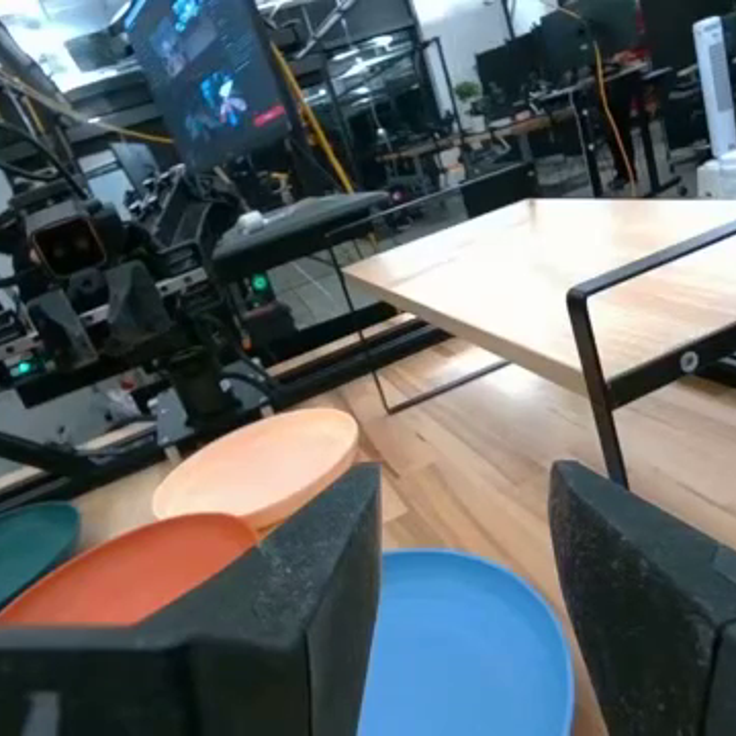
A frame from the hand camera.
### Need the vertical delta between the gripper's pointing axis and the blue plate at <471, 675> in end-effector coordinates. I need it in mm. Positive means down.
+180

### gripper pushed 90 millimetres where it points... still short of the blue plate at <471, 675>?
Yes.

